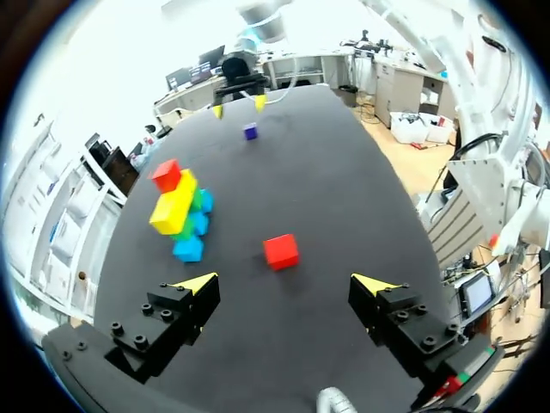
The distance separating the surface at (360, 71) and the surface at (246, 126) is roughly 2447 millimetres.
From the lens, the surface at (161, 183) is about 196 millimetres away.
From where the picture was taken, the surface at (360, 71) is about 1757 millimetres away.
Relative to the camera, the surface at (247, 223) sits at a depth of 269 millimetres.
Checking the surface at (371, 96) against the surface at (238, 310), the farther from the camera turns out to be the surface at (371, 96).
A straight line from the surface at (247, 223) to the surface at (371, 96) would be 2671 millimetres long.
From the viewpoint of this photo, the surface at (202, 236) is 269 millimetres away.
